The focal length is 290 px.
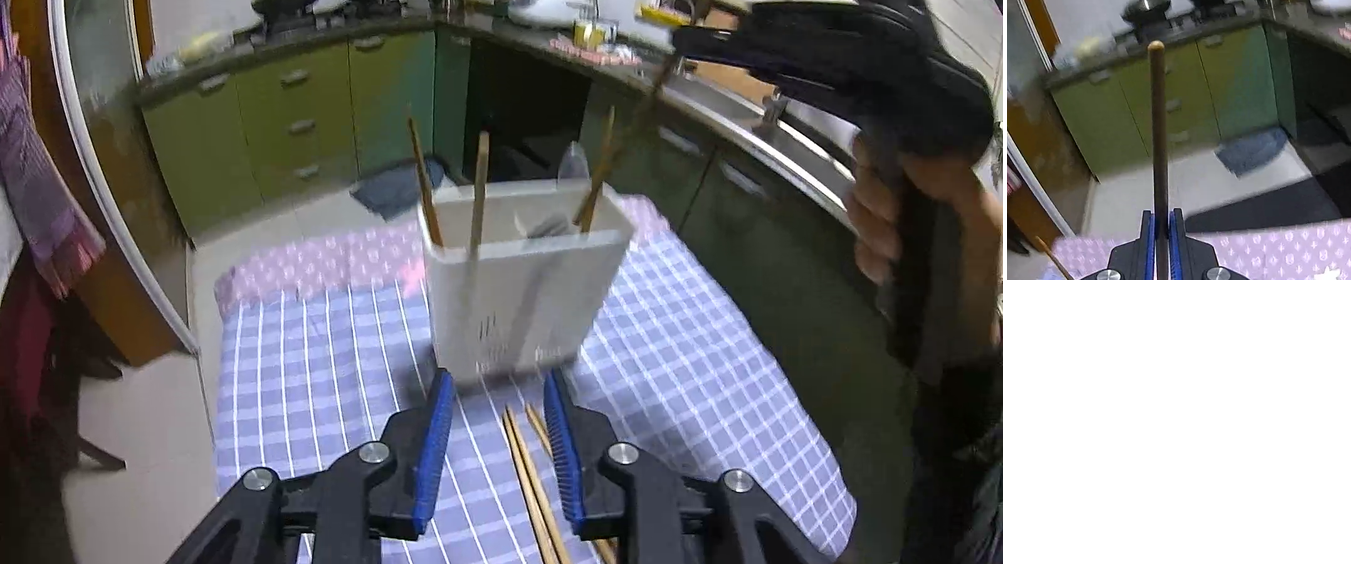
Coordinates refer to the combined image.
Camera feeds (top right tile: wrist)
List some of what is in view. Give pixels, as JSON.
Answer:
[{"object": "thin brown wooden chopstick", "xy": [1159, 132]}]

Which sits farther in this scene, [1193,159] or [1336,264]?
[1193,159]

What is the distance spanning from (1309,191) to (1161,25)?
124.9cm

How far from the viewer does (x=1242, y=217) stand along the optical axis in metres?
1.380

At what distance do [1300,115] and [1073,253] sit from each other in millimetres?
1295

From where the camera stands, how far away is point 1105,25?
5.603 feet

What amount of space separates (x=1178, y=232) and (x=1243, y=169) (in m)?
1.612

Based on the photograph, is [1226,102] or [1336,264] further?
[1226,102]

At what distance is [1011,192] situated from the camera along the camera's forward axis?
3.982 ft

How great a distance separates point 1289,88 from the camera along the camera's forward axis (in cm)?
146.3

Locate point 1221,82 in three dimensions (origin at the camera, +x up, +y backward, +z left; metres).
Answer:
(0.332, -1.635, -0.244)

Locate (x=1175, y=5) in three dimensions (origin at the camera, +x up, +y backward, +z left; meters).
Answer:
(0.942, -1.871, 0.009)

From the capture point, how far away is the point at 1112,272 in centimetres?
7.9

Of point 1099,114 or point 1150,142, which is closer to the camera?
point 1099,114

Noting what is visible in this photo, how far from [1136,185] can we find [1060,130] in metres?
0.591

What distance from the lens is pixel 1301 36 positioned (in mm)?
1069

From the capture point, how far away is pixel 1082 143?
1743 millimetres

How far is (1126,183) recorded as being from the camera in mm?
1859
